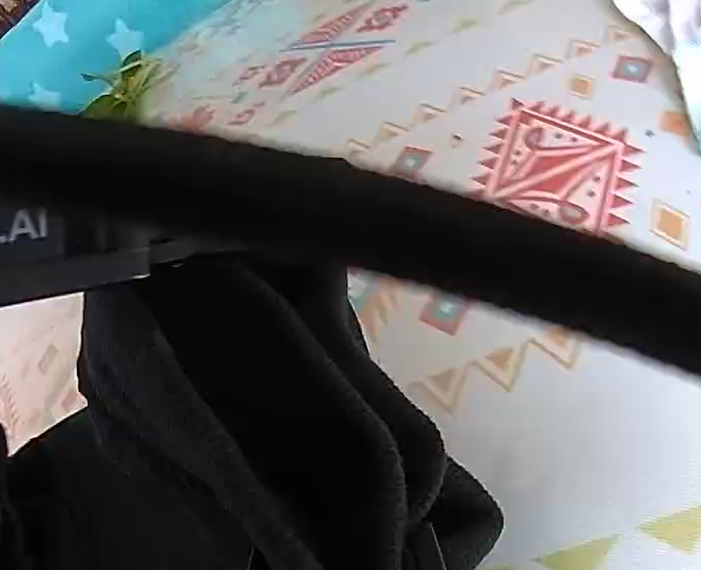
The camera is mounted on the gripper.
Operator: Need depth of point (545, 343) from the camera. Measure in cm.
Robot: 20.5 cm
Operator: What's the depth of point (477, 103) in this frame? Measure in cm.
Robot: 29.9 cm
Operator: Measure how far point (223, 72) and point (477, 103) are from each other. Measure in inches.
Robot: 10.6 in
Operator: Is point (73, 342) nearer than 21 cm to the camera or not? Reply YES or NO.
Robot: NO
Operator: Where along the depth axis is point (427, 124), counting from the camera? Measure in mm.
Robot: 308 mm
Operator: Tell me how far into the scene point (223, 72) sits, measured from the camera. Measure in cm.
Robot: 49.4 cm
